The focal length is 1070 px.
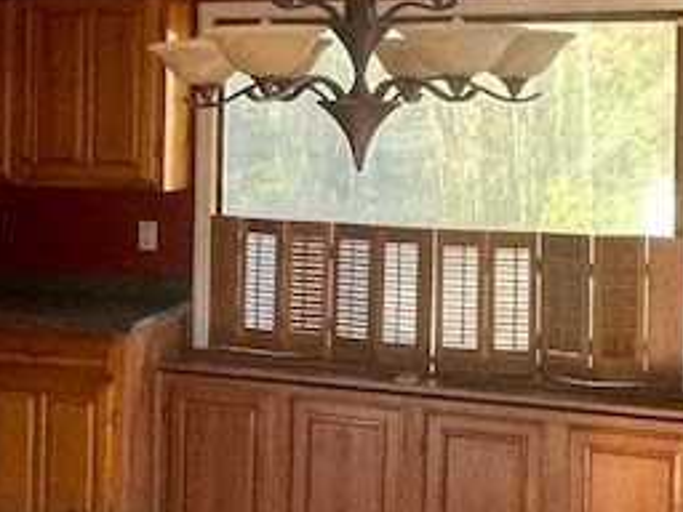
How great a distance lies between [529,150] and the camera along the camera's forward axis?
3.96m

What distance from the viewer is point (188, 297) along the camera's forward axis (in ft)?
13.9

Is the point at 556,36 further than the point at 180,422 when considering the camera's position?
No

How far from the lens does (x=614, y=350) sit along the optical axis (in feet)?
12.8

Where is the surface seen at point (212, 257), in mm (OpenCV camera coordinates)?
(-510, 2, 4187)

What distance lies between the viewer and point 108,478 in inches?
148

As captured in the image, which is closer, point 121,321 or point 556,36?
point 556,36

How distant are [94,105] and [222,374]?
110cm

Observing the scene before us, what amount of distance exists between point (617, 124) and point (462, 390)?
3.56 ft

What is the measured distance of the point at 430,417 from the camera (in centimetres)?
379

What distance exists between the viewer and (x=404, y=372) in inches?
158

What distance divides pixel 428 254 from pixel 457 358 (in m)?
0.39

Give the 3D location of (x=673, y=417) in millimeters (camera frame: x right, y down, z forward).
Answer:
(1035, 496, 3630)

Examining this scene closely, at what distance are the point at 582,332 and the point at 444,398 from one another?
558 millimetres

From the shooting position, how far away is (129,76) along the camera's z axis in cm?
385

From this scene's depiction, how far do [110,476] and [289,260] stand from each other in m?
1.03

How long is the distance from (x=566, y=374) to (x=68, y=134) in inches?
78.3

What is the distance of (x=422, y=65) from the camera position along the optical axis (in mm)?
2068

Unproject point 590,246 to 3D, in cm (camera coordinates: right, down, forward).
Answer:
(86, -4, 389)

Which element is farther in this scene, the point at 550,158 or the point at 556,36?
the point at 550,158

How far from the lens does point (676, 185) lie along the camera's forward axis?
12.7ft
